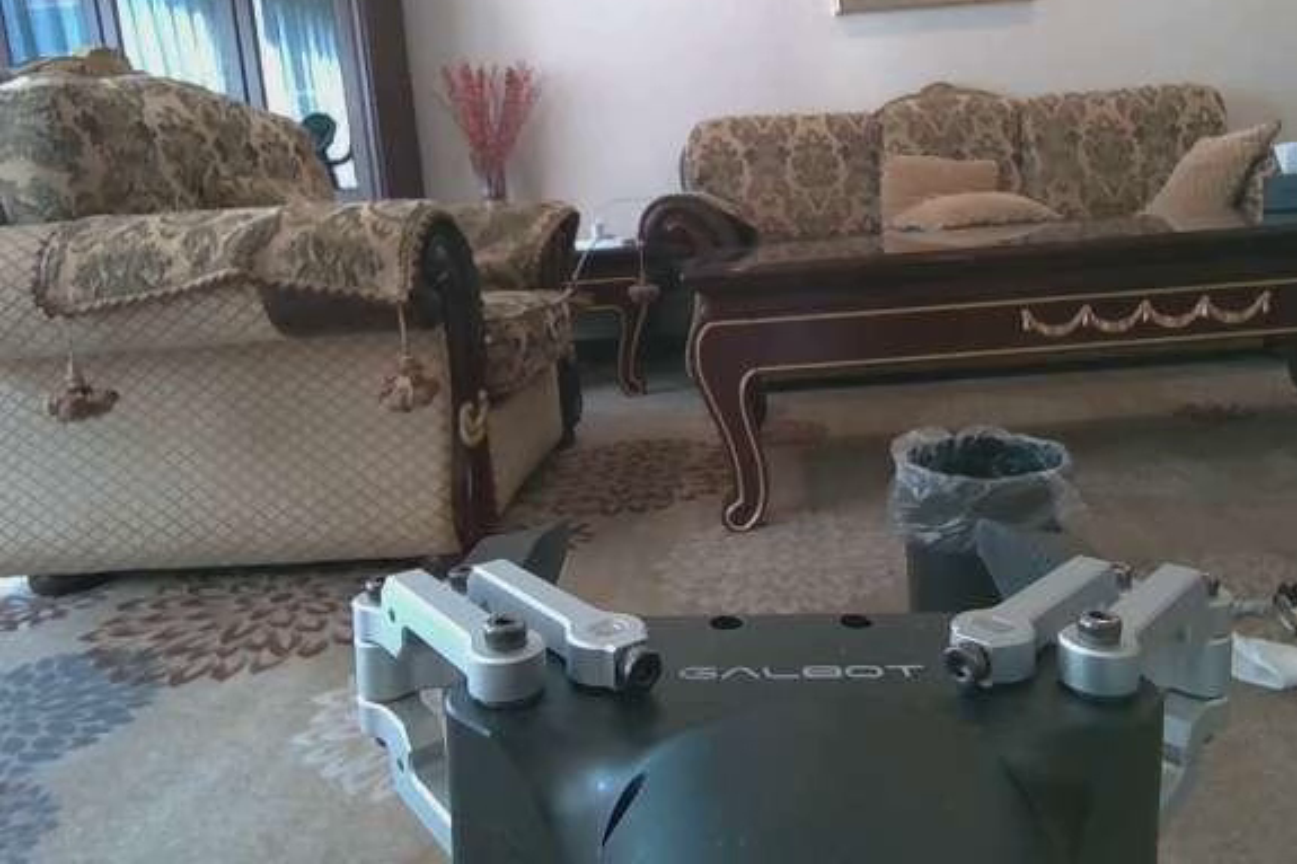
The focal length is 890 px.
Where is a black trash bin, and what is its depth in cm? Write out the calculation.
Location: (1020, 481)
Edge pixels: (894, 521), (1063, 515)
Size in pixels = √((1063 − 894)² + (521 − 515)²) = 169 px
Actual size ≈ 21.1 cm
Distance = focal length × actual size ÷ size in pixels = 890 × 21.1 ÷ 169 = 111.1 cm
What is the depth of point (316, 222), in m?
1.381
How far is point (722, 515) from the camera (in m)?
1.735
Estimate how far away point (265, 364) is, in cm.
151.5
